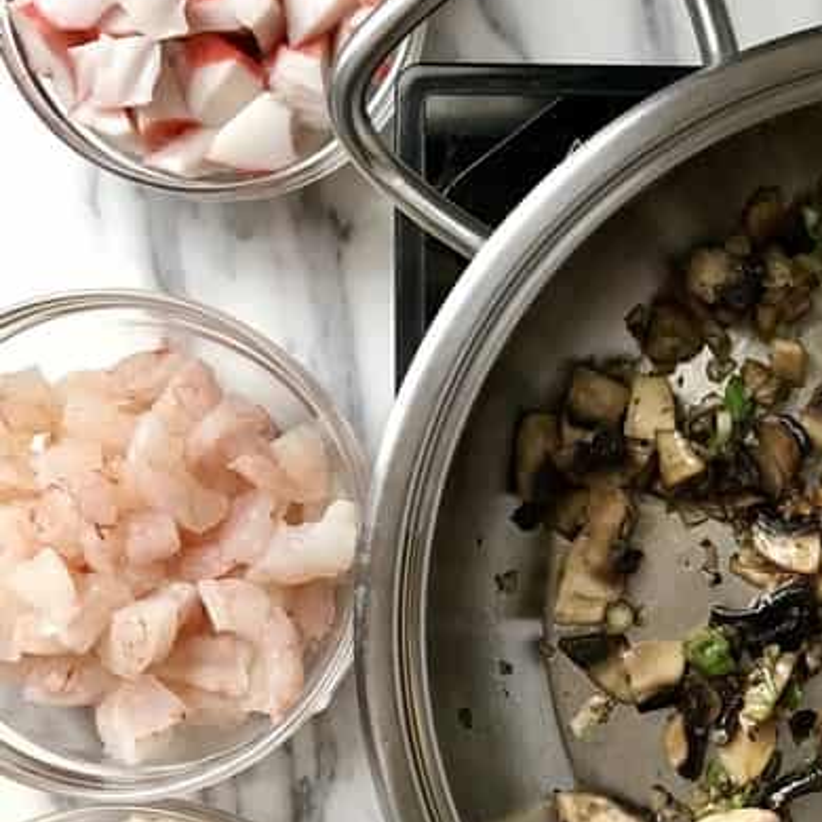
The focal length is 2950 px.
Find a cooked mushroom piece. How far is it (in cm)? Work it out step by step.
Pixel: (595, 559)
Endpoints: (576, 622), (618, 490)
Size in pixels = √((618 - 576)² + (622 - 490)²) = 139 px
Real size ≈ 3.6 cm
Distance from the camera = focal length · real size / size in pixels = 2950 · 3.6 / 139 = 76.4 cm
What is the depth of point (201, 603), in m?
0.738
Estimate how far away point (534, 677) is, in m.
0.775
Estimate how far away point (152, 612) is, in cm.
72.8
